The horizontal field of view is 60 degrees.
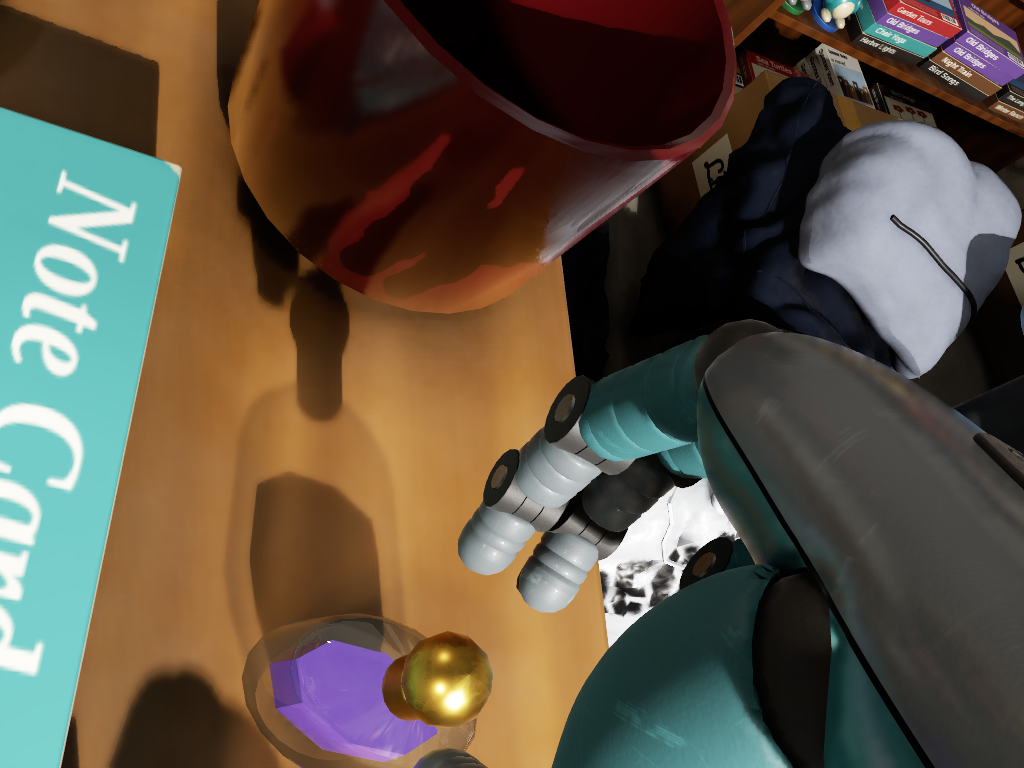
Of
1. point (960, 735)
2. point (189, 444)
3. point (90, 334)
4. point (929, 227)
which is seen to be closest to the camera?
point (960, 735)

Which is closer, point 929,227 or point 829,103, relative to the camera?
point 929,227

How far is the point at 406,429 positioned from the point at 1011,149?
2.10 meters

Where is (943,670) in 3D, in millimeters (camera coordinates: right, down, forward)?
(37, 25, 76)

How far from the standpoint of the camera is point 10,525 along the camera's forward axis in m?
0.21

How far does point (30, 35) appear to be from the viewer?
312mm

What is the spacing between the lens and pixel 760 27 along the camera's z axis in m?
1.94

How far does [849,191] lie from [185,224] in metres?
1.02

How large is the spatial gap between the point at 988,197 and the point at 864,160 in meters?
0.18

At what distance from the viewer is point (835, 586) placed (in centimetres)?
9.1

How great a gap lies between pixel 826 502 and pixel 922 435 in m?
0.01

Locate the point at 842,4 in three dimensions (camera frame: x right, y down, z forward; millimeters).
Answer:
(580, -666, 1550)

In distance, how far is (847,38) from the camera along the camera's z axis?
162.2 cm

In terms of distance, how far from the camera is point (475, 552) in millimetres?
197

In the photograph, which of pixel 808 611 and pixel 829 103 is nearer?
pixel 808 611

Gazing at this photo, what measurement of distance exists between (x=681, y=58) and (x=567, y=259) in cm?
109.3

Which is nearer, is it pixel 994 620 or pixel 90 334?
pixel 994 620

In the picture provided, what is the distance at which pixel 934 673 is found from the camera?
0.252 feet

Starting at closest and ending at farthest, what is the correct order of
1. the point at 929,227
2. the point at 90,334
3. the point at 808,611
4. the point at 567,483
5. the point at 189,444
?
the point at 808,611
the point at 567,483
the point at 90,334
the point at 189,444
the point at 929,227

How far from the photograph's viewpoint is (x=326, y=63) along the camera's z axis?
0.25 metres

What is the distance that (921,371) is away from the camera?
3.892ft

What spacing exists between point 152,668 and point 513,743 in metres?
0.12

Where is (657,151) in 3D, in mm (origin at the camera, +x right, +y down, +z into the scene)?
(42, -68, 257)
